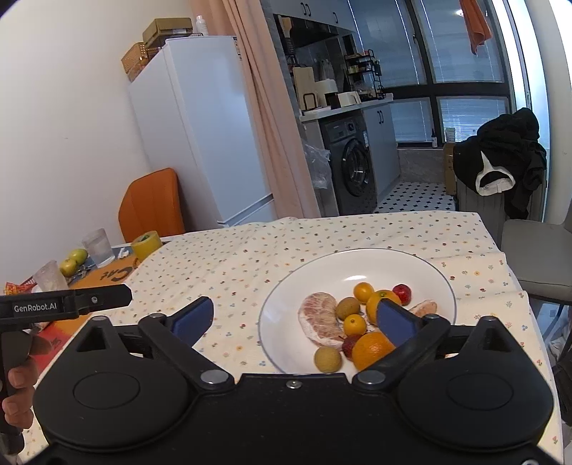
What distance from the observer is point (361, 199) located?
1987mm

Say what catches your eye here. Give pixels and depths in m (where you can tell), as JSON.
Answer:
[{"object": "flowery tablecloth", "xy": [250, 258], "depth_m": 0.484}, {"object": "glass", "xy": [98, 247]}, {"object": "peeled pomelo chunk", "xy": [320, 320], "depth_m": 0.278}, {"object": "white plate", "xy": [422, 267], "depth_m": 0.287}, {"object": "yellow tape roll", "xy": [147, 245], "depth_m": 0.592}]

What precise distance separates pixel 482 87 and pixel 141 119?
2687 mm

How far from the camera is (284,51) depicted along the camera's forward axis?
139.4 centimetres

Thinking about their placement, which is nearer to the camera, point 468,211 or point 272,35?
point 468,211

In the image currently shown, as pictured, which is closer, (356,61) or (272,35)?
(272,35)

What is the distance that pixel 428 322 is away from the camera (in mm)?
84

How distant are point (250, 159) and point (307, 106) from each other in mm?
700

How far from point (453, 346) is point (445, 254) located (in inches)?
12.38

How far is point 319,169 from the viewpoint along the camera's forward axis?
61.05 inches

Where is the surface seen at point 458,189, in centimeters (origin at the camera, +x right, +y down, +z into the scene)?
(74.4, -21.4, 102.8)

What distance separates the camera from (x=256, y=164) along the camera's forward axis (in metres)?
1.240

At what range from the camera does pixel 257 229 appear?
556 millimetres

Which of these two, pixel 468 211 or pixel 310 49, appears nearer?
pixel 468 211

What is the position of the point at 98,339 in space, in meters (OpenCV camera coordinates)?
(-0.068, 0.036, 0.069)

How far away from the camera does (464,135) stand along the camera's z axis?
207.2cm

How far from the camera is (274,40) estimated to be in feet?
3.818

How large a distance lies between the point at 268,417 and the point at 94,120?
157.7cm
